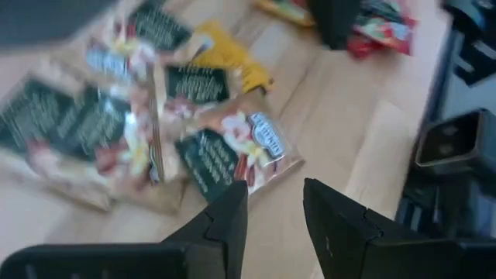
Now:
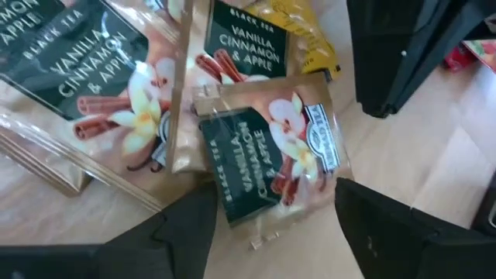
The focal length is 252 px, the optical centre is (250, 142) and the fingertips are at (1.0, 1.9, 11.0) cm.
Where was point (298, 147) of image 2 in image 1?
[248, 145]
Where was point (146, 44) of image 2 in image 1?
[129, 106]
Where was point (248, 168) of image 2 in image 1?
[214, 168]
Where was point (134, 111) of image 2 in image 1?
[131, 150]
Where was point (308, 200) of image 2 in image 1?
[266, 179]
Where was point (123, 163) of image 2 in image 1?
[132, 185]
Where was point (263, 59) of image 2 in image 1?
[209, 93]
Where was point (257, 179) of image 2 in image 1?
[222, 174]
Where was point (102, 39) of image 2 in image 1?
[100, 111]
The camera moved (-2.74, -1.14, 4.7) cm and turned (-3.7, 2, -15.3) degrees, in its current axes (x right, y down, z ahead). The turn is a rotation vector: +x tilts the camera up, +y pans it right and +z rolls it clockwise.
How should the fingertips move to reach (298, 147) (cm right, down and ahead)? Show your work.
Match in image 1: (248, 145)
Lens distortion: small
Without the rotation = (248, 145) rotated by (3.7, -2, 15.3) degrees = (241, 127)
Disparity in x = 241 - 298 = -57 px
Pixels from centre = 241 - 250 = -9 px
Depth = (focal length * move right - pixels from centre * move ahead) / disparity = (252 * (-2.74) - (-9) * 4.7) / (-57) = (-690.48 - (-42.3)) / (-57) = -648.18 / (-57) = 11.4 cm
Right of the camera = (x - centre x) * depth / focal length = (298 - 250) * 11.4 / 252 = 2.2 cm
Down from the camera = (y - centre y) * depth / focal length = (147 - 142) * 11.4 / 252 = 0.2 cm
Offset = (right, down, depth) - fingertips = (2.2, 0.2, 11.4) - (1.0, 1.9, 11.0) = (1.2, -1.7, 0.4) cm
Would closing now pinch that exact spot? maybe
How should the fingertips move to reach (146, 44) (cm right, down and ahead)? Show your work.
Match in image 1: (129, 106)
Lens distortion: small, but the point shifts too little to triangulate reliably
Depth by eye ~ 9.6 cm
Right of the camera = (x - centre x) * depth / focal length = (146 - 250) * 9.6 / 252 = -4.0 cm
Down from the camera = (y - centre y) * depth / focal length = (44 - 142) * 9.6 / 252 = -3.7 cm
Offset = (right, down, depth) - fingertips = (-4.0, -3.7, 9.6) - (1.0, 1.9, 11.0) = (-5.0, -5.6, -1.4) cm
Would closing now pinch that exact spot? no
